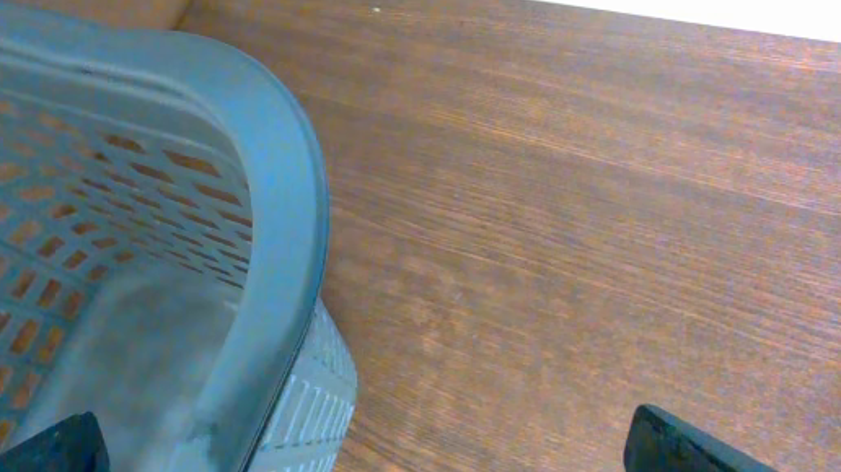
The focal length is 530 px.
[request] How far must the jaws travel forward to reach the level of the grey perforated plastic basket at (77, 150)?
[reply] around 6.6 in
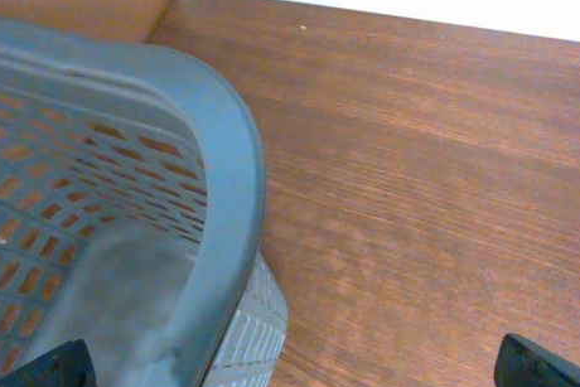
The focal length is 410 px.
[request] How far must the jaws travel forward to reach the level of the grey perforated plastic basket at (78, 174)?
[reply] around 9.0 in
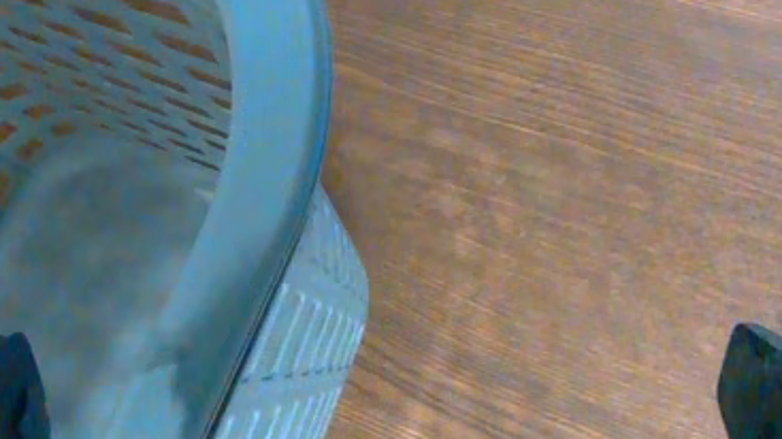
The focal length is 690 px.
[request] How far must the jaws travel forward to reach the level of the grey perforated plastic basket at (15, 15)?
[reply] around 7.3 in
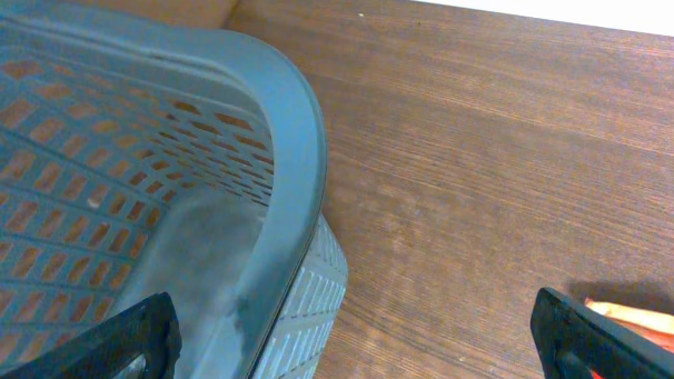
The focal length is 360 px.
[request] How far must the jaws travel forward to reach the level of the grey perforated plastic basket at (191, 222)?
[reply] around 10.9 in
